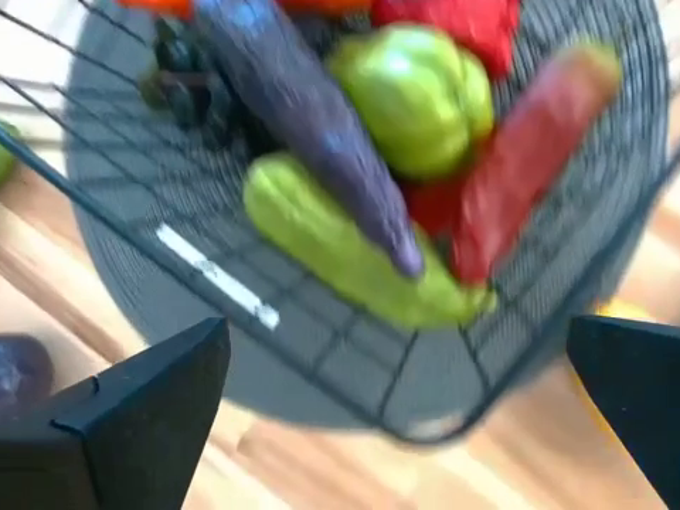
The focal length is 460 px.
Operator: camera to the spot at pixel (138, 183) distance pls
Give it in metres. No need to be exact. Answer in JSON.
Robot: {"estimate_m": 0.31}
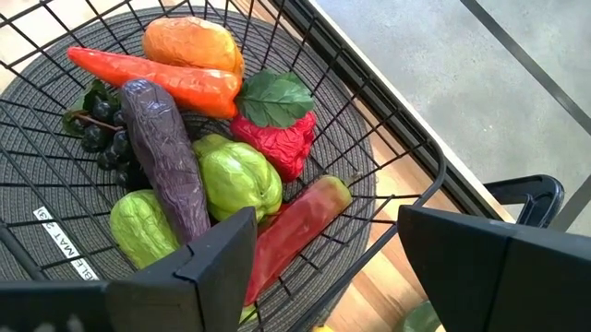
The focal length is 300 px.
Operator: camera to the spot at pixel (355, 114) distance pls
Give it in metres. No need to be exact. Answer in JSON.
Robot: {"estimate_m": 0.33}
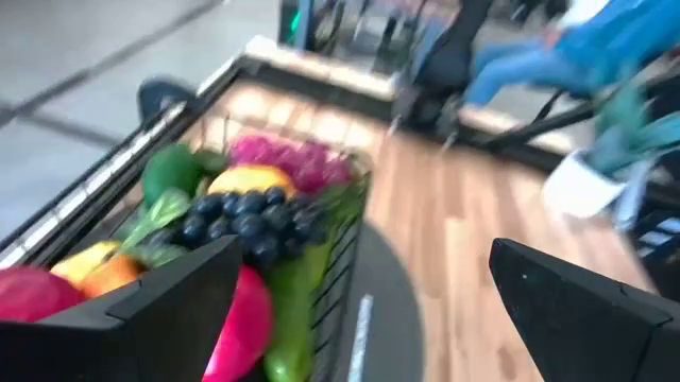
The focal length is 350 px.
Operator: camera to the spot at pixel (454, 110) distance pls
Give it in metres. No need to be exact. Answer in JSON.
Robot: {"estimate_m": 0.65}
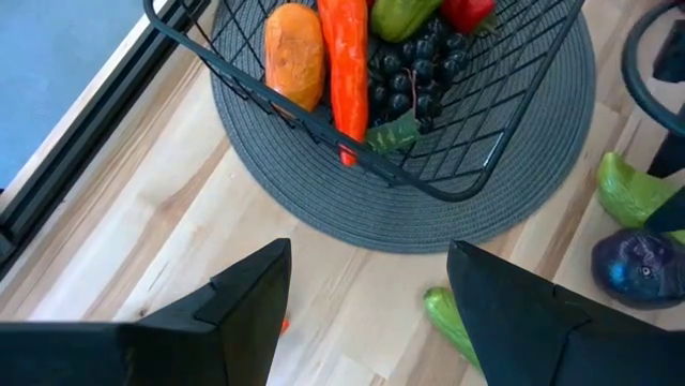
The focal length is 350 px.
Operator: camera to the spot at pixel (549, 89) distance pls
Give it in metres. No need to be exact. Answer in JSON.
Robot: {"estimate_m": 0.33}
